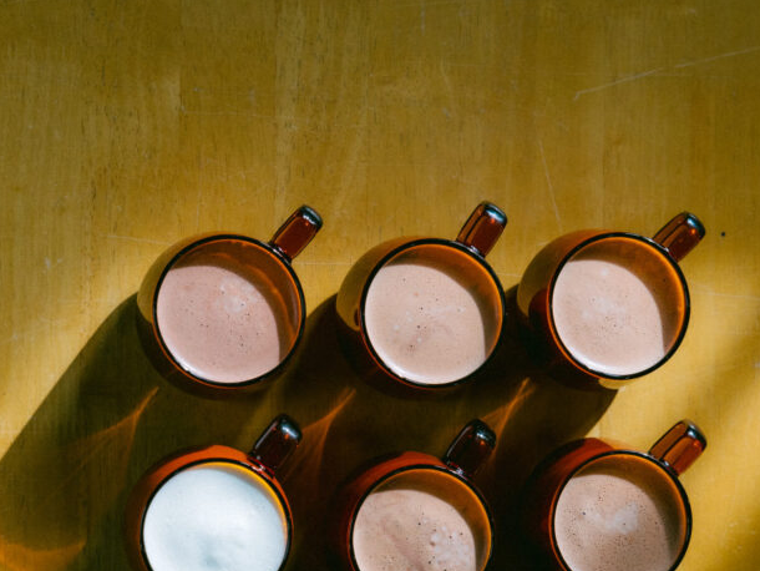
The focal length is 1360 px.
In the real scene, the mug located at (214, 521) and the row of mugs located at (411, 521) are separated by 0.103 metres, point to point.
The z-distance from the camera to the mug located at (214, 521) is 0.698 metres.
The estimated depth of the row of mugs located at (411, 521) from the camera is 0.720 metres.
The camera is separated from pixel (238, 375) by 0.704 metres.
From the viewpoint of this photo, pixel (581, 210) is 0.788 metres away.
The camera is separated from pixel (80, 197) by 0.756 metres.
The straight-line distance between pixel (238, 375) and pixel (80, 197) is 0.147 metres.
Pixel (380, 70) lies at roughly 0.774 metres from the camera.
